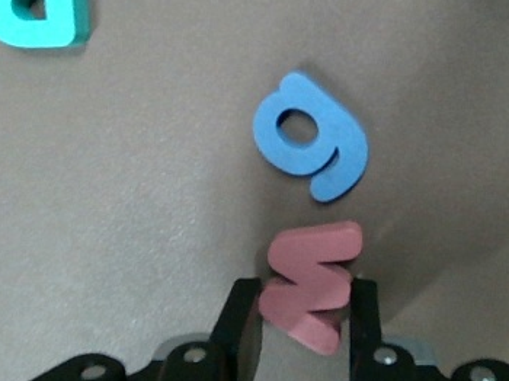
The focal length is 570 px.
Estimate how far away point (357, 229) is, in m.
0.153
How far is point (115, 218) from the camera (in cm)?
16.3
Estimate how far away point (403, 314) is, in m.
0.163
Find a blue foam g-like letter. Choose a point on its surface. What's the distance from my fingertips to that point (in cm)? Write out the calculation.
Where the fingertips would meet: pixel (303, 329), depth: about 16.4 cm
Blue foam g-like letter: pixel (332, 157), depth: about 15.4 cm
Ahead = object depth - fingertip depth = 15.4 - 16.4 = -1.0 cm
Right of the fingertips: about 0.9 cm
Down from the fingertips: about -5.1 cm
Straight-line distance = sqrt(ahead^2 + right^2 + down^2) = sqrt((-1.0)^2 + 0.9^2 + (-5.1)^2) = 5.3 cm
